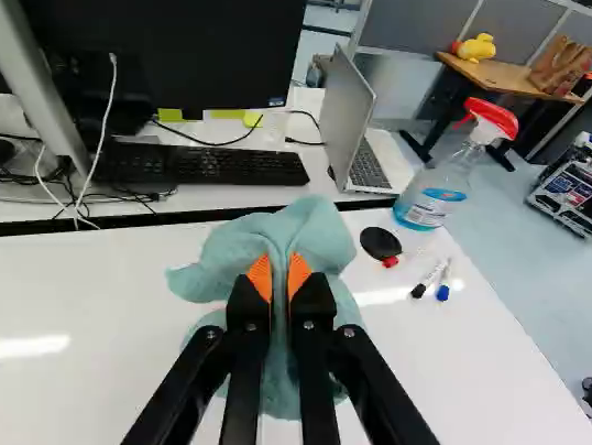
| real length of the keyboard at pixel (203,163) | 42.6 cm. |
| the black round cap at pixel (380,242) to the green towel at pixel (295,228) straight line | 40.7 cm. |
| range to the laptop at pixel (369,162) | 69.0 cm. |
